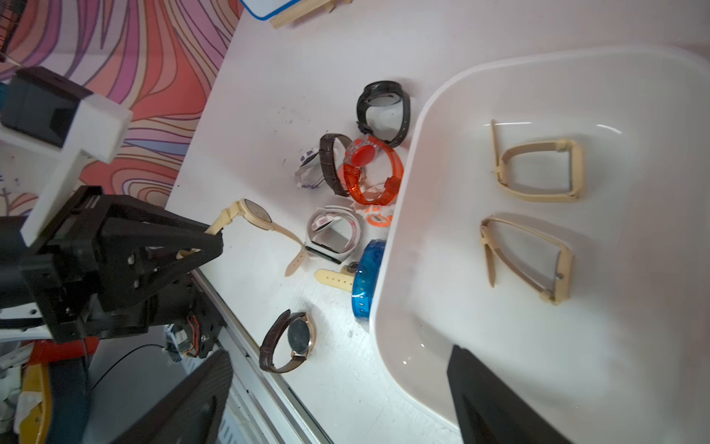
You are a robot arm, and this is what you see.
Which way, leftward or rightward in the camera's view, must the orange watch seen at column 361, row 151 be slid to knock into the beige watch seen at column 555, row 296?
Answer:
rightward
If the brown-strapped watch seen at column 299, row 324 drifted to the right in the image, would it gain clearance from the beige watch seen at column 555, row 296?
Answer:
no
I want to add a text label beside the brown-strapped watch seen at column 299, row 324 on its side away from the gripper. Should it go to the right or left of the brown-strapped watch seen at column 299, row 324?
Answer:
left
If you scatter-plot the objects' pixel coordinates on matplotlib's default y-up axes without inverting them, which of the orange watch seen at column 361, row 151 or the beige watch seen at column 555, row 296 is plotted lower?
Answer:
the orange watch
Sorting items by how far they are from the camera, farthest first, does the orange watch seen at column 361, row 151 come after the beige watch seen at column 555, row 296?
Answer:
no
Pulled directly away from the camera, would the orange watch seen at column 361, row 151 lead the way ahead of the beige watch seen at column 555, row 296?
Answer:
yes
